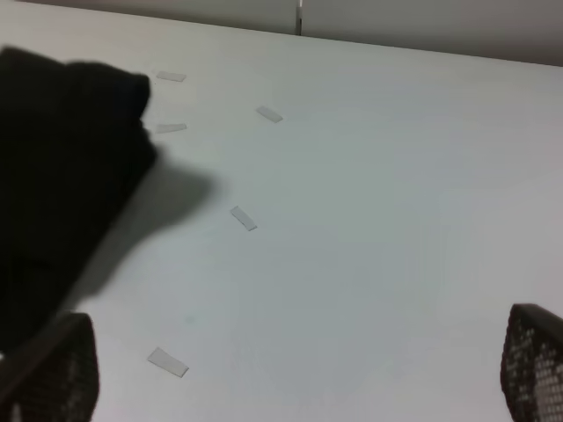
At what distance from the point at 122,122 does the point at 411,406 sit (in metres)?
0.285

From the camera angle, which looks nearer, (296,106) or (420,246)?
(420,246)

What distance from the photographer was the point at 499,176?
0.498 m

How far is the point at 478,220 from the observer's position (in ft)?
1.514

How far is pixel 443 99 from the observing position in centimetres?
57.7

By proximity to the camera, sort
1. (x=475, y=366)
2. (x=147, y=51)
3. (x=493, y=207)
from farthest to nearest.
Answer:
1. (x=147, y=51)
2. (x=493, y=207)
3. (x=475, y=366)

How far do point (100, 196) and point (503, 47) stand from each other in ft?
1.662

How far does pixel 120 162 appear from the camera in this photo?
421 millimetres

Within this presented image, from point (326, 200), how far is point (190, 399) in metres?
0.208

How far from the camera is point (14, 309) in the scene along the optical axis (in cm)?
36.6

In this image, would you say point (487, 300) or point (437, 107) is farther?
point (437, 107)

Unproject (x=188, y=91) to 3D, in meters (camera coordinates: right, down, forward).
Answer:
(-0.103, -0.131, 0.587)

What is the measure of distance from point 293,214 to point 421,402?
18.5 centimetres

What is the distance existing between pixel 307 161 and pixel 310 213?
67mm

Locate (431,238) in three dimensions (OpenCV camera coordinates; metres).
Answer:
(0.123, 0.022, 0.447)

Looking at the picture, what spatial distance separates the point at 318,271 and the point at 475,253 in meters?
0.129

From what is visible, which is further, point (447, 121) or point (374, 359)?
point (447, 121)

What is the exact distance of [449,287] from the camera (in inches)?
16.30

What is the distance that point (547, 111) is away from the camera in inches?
22.20

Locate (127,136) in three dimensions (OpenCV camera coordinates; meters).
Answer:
(-0.119, -0.058, 0.413)

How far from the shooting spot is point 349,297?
1.335ft

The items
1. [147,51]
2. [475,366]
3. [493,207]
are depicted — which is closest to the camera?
[475,366]

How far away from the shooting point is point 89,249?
41.5cm
